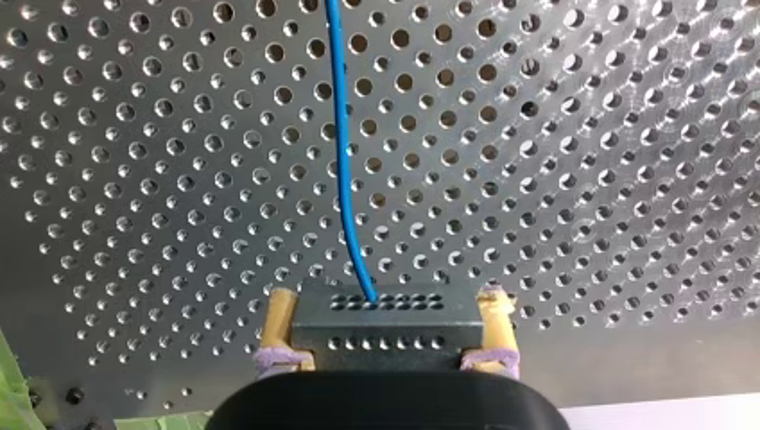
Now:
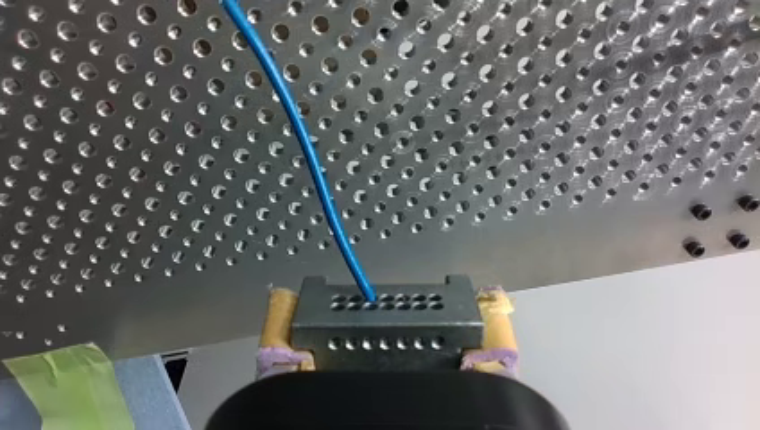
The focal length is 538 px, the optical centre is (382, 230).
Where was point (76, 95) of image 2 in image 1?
[272, 156]
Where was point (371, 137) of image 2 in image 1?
[554, 222]
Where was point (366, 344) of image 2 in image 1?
moved
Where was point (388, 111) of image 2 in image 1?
[576, 198]
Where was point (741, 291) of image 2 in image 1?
out of view
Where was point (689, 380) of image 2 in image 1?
out of view
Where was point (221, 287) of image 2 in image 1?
hidden
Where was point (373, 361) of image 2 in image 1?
moved
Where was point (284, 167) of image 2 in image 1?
[457, 244]
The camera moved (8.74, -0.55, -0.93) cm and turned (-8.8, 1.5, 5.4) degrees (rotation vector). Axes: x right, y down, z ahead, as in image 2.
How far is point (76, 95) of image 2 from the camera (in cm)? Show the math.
Same point in image 1: (272, 156)
Lens distortion: small
With the camera's turn undone = (272, 156) rotated by (8.8, -1.5, -5.4) degrees = (243, 81)
Shift in x = 243 - 76 = 167 px
Pixels from centre = 243 - 382 = -139 px
Depth = (focal length · move right - pixels from centre · move ahead) / shift = (538 · 8.74 - (-139) · (-0.93)) / 167 = (4702.12 - 129.27) / 167 = 4572.85 / 167 = 27.4 cm
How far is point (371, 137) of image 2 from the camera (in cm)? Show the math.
Same point in image 1: (554, 222)
Lens distortion: small
With the camera's turn undone = (554, 222) rotated by (8.8, -1.5, -5.4) degrees = (536, 123)
Shift in x = 536 - 371 = 165 px
Pixels from centre = 536 - 382 = 154 px
Depth = (focal length · move right - pixels from centre · move ahead) / shift = (538 · 8.74 - 154 · (-0.93)) / 165 = (4702.12 - (-143.22)) / 165 = 4845.34 / 165 = 29.4 cm
